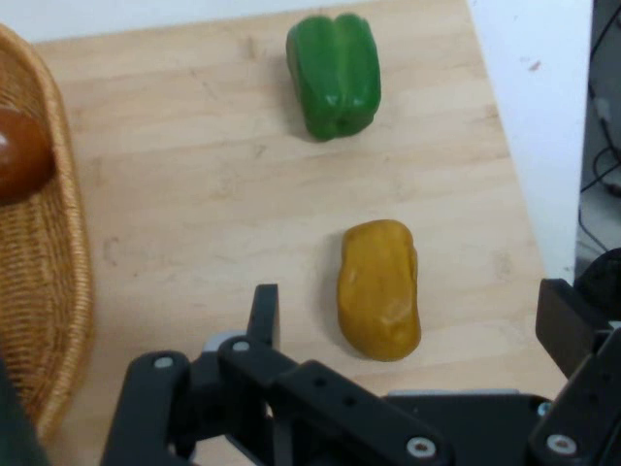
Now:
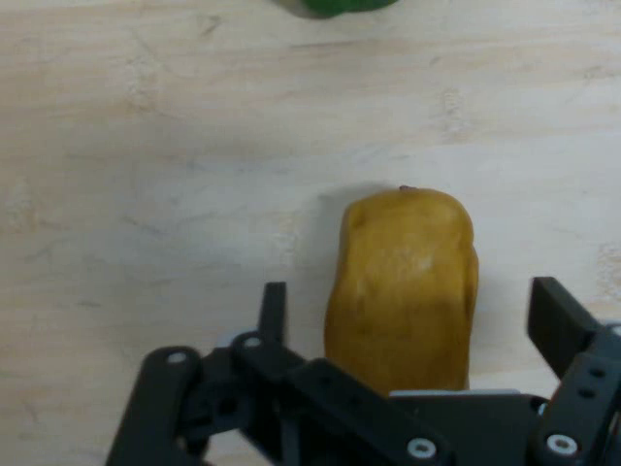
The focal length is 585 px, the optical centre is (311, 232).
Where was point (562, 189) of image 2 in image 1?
[466, 223]
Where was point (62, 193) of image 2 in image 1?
[181, 245]
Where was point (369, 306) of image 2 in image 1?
[359, 277]
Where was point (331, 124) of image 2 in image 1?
[331, 197]
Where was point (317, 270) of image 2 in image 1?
[330, 277]
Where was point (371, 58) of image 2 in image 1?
[351, 161]
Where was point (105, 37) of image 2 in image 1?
[201, 160]
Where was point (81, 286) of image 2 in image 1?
[194, 296]
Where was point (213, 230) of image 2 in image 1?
[268, 259]
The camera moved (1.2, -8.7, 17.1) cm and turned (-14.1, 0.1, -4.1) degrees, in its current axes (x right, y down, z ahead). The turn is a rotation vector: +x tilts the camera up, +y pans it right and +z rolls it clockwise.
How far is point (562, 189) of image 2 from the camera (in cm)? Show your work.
In image 1: (466, 223)
Lens distortion: small
Without the rotation = (466, 223) rotated by (14.1, -0.1, 4.1) degrees = (475, 87)
Parallax in y = 87 − 189 = -102 px
Pixels from centre = 87 − 232 = -145 px
Depth = (focal length × move down − pixels from centre × move ahead) ÷ parallax = (585 × (-8.7) − (-145) × 17.1) ÷ (-102) = (-5089.5 − (-2479.5)) ÷ (-102) = -2610 ÷ (-102) = 25.6 cm
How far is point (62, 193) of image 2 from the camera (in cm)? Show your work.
In image 1: (181, 245)
Lens distortion: small
Without the rotation = (181, 245) rotated by (14.1, -0.1, 4.1) degrees = (181, 89)
Parallax in x = 181 − 62 = 119 px
Pixels from centre = 181 − 311 = -130 px
Depth = (focal length × move right − pixels from centre × move ahead) ÷ parallax = (585 × 1.2 − (-130) × 17.1) ÷ 119 = (702 − (-2223)) ÷ 119 = 2925 ÷ 119 = 24.6 cm
